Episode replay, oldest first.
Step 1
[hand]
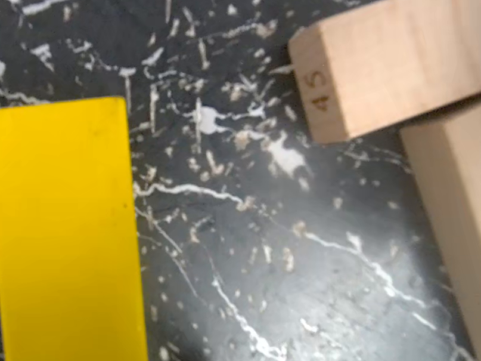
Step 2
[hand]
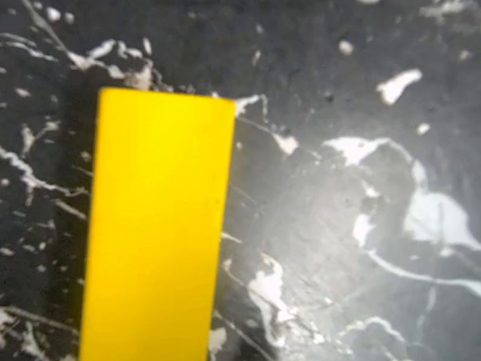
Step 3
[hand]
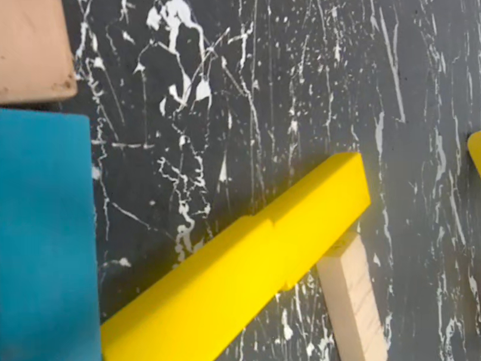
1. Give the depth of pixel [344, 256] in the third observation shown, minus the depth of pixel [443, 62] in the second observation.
10.3 cm.
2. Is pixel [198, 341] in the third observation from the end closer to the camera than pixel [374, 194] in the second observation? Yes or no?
Yes.
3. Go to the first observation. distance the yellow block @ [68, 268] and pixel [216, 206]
~4.2 cm.
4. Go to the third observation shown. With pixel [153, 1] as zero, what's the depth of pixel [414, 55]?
~21.8 cm.
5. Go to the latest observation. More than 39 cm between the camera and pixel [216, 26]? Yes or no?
No.
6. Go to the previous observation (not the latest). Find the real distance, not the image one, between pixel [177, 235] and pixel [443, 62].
~8.3 cm.
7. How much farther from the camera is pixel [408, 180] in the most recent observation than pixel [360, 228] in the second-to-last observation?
22.4 cm.
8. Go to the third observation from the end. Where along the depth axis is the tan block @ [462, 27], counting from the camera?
~10.5 cm.
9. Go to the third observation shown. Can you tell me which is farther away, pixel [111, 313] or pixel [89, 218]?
Pixel [111, 313].
